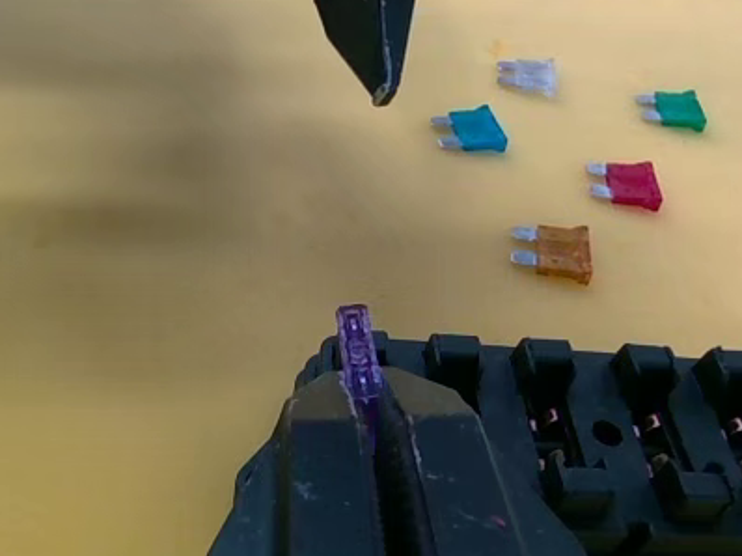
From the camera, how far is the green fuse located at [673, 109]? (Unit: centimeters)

Approximately 21.0 centimeters.

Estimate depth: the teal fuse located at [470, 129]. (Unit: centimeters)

Maybe 19.6 centimeters.

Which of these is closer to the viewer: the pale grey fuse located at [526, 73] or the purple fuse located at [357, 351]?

The purple fuse, it seems.

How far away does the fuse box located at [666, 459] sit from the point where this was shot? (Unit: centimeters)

11.0 centimeters.

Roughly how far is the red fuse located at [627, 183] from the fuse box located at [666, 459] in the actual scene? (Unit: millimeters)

Around 101 millimeters, point to point.

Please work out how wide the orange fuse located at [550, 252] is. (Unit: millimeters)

That'd be about 18 millimeters.

